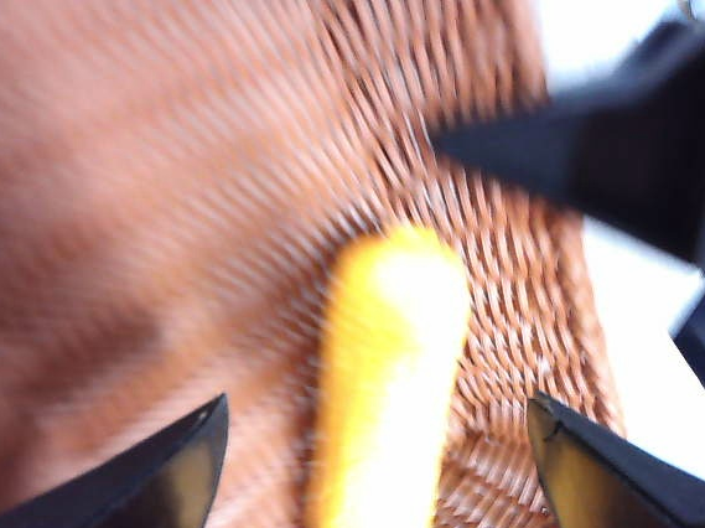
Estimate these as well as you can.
Input: How far from the tips of my gripper is the corn at x=383, y=410 in cm?
Output: roughly 5.4 cm
